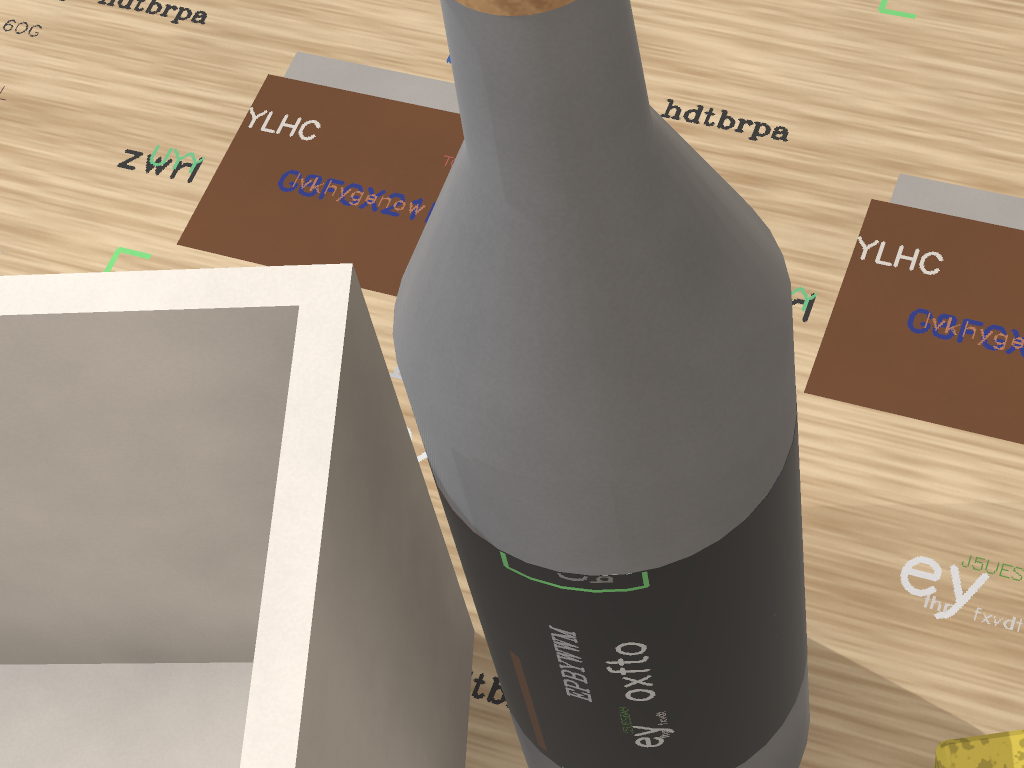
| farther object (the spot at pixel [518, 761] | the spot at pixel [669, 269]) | the spot at pixel [518, 761] |
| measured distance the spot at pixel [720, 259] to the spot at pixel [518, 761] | 22.1 centimetres |
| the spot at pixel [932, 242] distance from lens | 63.3 centimetres |
